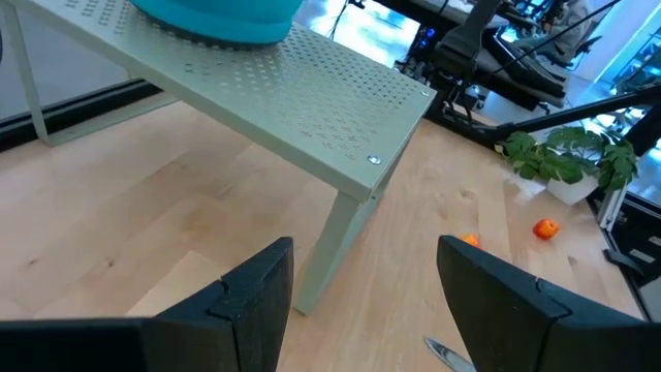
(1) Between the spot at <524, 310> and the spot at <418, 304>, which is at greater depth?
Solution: spot at <418, 304>
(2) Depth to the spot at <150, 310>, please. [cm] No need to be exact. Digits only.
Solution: 25
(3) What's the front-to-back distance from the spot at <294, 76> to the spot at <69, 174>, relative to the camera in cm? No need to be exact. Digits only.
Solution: 5
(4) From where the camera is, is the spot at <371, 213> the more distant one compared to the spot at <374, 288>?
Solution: yes
